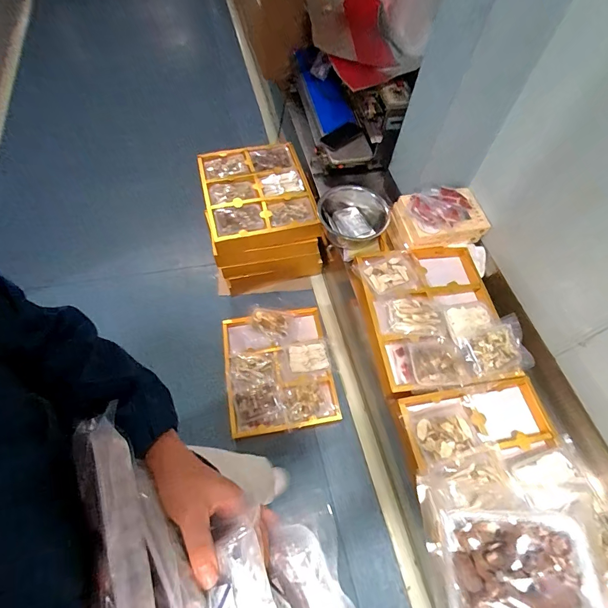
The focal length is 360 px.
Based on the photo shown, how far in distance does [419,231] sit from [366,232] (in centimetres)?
19.5

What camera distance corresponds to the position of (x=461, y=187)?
113.8cm

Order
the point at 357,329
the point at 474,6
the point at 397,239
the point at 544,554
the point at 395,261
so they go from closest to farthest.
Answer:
the point at 544,554 < the point at 474,6 < the point at 395,261 < the point at 397,239 < the point at 357,329

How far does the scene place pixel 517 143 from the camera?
100.6 cm

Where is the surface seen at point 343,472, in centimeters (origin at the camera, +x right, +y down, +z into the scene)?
(13.6, 57.7, 123.7)

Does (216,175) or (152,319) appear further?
(152,319)

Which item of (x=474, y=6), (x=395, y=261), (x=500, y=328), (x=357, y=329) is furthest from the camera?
(x=357, y=329)

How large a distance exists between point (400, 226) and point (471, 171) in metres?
0.261

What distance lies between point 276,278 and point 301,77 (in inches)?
30.87

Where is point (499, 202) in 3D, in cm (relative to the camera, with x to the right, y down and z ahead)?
(59.2, -30.8, 109.5)

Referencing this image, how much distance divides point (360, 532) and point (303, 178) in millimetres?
1218

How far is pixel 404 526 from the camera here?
1155 millimetres

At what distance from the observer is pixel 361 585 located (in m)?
1.086

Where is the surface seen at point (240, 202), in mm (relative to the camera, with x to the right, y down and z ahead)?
(-221, -355, 1264)

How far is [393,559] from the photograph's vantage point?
1.137 meters

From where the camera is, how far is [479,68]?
880 millimetres

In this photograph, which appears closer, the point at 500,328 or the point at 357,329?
the point at 500,328

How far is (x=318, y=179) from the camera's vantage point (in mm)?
1376

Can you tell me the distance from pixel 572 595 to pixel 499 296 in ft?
3.322

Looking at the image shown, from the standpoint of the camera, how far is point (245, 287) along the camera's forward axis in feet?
4.812

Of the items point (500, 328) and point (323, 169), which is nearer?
point (500, 328)

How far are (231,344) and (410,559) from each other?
901mm

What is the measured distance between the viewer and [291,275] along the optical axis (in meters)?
1.472
